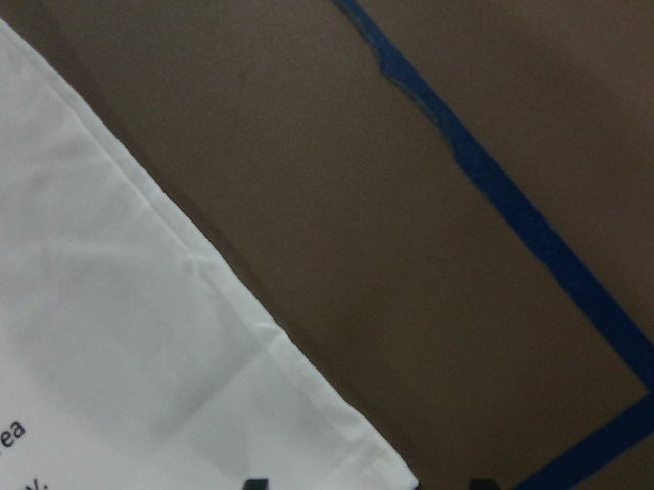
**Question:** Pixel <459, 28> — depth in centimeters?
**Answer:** About 16.4 cm from the camera.

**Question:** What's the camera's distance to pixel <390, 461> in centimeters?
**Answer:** Estimated at 15.9 cm.

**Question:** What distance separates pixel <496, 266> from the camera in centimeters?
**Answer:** 15.9 cm.

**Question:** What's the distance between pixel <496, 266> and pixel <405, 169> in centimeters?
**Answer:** I'd say 4.5 cm.

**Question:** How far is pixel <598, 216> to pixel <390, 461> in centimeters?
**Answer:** approx 10.6 cm

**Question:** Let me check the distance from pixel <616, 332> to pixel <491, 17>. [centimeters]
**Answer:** They're about 11.3 cm apart.

